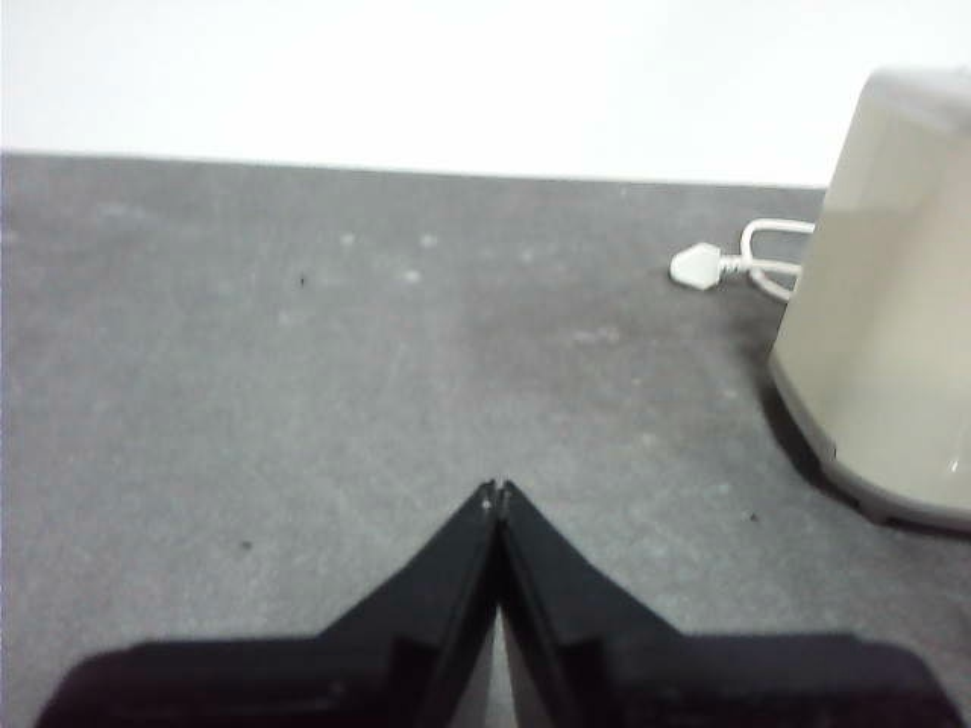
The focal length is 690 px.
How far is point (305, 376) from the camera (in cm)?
37.4
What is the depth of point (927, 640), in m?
0.262
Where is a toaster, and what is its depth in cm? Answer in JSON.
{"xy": [895, 304], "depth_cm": 27.9}
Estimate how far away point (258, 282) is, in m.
0.462
